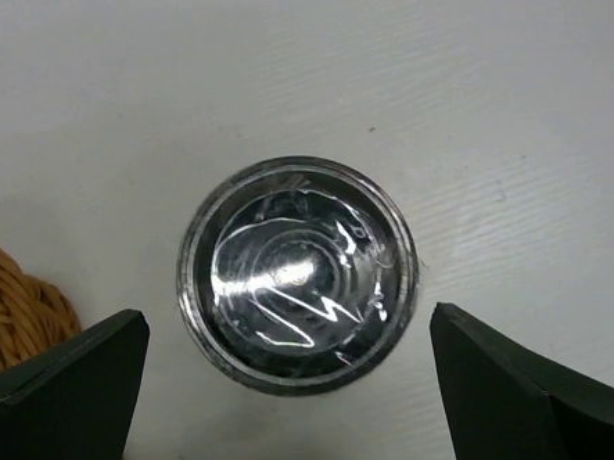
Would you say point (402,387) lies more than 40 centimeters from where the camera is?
no
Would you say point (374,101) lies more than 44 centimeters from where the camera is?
no
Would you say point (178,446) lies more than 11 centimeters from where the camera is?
yes
